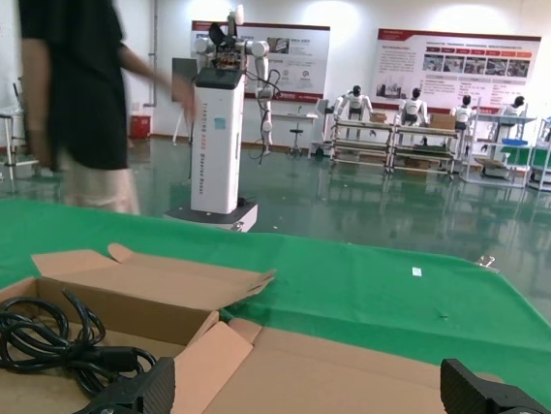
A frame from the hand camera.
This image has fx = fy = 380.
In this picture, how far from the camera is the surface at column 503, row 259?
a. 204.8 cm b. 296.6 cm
b.

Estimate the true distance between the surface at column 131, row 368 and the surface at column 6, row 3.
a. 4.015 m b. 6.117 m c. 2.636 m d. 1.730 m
b.

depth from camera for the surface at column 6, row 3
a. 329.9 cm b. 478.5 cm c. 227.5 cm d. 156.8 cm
b.

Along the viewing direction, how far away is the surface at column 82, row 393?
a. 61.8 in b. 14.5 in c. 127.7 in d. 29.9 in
b.

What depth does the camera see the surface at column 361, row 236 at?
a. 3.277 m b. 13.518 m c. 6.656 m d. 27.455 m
a.

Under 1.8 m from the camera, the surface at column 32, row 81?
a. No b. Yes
b.

